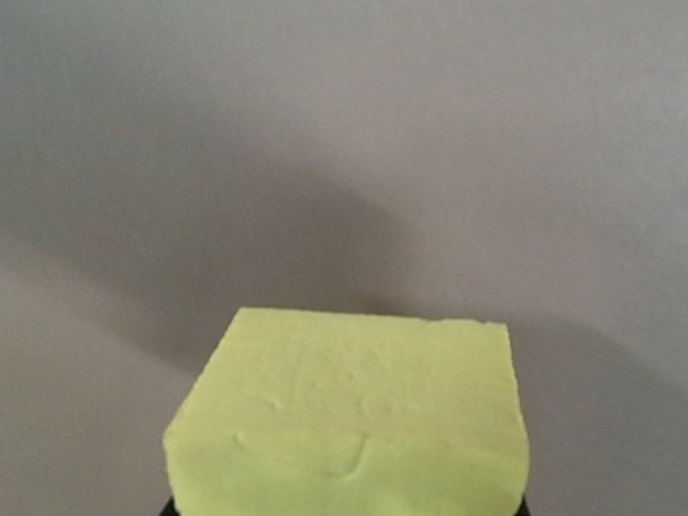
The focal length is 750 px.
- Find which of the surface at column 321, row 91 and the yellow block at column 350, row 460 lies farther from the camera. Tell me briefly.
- Probably the surface at column 321, row 91.
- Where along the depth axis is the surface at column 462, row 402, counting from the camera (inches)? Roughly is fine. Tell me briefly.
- Roughly 6 in.
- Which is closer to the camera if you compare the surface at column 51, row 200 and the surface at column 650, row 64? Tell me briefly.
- The closer one is the surface at column 650, row 64.
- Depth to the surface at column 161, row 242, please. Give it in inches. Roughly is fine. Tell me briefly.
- 10 in from the camera.
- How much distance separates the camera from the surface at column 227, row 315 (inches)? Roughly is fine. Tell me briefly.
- 10 in, roughly.
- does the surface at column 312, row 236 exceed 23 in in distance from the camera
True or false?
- False
